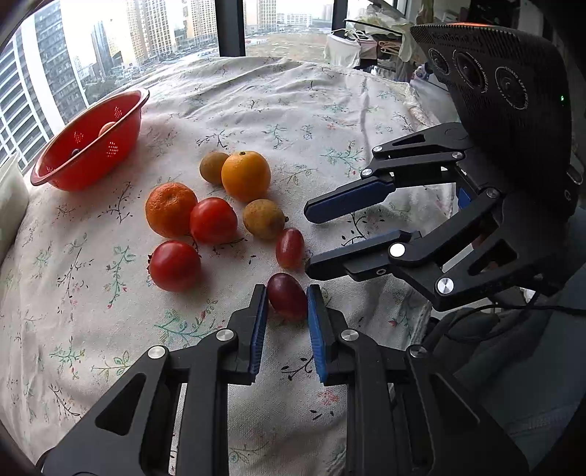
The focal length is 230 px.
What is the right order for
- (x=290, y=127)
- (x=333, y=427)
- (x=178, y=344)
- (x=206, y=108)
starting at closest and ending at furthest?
(x=333, y=427) < (x=178, y=344) < (x=290, y=127) < (x=206, y=108)

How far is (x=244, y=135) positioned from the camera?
0.246 m

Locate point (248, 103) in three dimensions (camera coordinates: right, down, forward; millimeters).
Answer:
(-58, -201, 300)

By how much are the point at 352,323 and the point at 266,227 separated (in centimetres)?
8.6

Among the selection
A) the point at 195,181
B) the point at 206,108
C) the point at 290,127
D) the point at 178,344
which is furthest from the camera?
the point at 206,108

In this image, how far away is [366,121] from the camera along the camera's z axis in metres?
0.276

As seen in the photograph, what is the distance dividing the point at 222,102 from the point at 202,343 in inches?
13.90

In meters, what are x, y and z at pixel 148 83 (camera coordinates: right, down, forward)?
(-0.381, -0.422, 0.436)

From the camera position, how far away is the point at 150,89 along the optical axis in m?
0.404

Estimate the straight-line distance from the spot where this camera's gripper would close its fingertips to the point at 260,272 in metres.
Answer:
0.031

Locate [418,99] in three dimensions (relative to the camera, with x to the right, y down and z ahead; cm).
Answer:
(22.0, -22.5, 27.7)

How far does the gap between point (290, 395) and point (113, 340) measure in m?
0.132

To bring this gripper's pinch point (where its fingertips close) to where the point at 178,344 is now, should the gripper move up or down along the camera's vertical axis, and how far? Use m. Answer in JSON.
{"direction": "down", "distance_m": 0.037}

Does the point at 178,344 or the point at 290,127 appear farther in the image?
the point at 290,127

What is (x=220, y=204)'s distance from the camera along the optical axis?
5.96 inches

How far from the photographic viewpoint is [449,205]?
192 millimetres

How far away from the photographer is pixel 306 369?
0.380 feet

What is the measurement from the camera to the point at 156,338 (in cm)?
12.5

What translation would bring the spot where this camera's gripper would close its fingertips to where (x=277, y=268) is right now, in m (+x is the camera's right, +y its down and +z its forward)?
(-0.006, -0.012, 0.026)

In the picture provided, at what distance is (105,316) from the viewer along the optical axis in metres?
0.128

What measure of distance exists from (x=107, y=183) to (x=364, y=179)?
283 millimetres

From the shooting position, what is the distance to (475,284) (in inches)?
2.66

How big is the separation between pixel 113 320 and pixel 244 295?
0.358 ft

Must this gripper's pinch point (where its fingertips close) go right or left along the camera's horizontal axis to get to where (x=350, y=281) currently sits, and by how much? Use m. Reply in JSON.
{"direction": "right", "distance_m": 0.043}

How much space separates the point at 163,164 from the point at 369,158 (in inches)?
9.05
